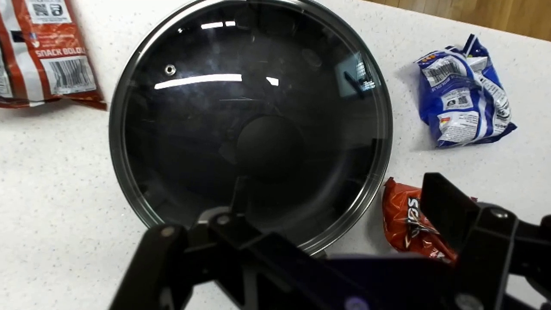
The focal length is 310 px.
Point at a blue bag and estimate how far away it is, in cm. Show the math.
Location: (467, 96)
Endpoints: (439, 50), (479, 143)
Apparent size = sqrt((479 - 439)**2 + (143 - 50)**2) = 101 px
Actual size ~ 12.2 cm
Distance = focal length * actual size / apparent size = 310 * 12.2 / 101 = 37.4 cm
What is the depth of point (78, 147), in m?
0.340
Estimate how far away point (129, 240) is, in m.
0.369
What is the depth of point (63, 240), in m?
0.355
